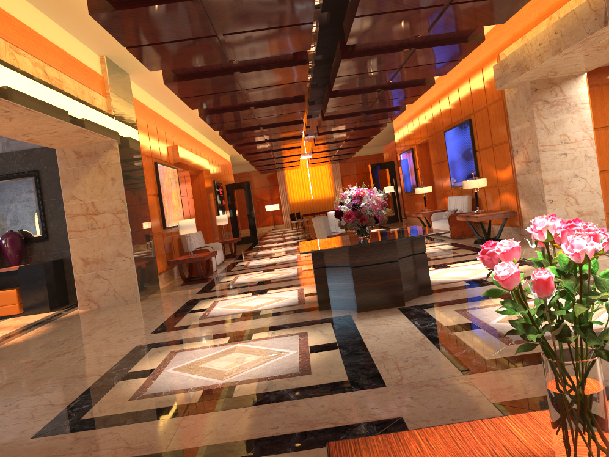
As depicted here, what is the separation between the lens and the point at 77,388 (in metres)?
4.48

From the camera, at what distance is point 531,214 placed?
953 centimetres

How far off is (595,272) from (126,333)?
20.0 ft

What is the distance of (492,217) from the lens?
31.6 ft

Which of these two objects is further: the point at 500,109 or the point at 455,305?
the point at 500,109

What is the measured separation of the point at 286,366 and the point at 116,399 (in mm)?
1272

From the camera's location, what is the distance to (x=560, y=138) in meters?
8.86

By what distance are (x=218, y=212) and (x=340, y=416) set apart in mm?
17073

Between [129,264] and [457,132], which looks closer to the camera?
[129,264]

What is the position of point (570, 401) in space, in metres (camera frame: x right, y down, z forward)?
(0.57, 0.37, 1.17)

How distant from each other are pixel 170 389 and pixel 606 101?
9525mm

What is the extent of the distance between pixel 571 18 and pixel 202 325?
232 inches

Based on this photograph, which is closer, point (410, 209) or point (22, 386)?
point (22, 386)

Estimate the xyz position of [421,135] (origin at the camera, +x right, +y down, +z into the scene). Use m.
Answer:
(3.53, -2.78, 16.17)

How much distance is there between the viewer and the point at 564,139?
8.86 m

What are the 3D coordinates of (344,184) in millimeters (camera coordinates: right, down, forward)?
(2459, -2708, 33425)

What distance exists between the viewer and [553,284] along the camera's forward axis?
1106mm

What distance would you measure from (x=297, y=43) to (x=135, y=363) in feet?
14.0

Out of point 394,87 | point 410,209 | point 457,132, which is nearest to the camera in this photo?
point 394,87

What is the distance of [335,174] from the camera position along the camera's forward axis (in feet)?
109

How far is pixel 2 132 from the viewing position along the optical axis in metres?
7.12

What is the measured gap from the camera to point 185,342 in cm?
561

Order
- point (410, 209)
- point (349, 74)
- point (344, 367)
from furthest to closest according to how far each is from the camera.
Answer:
point (410, 209), point (349, 74), point (344, 367)
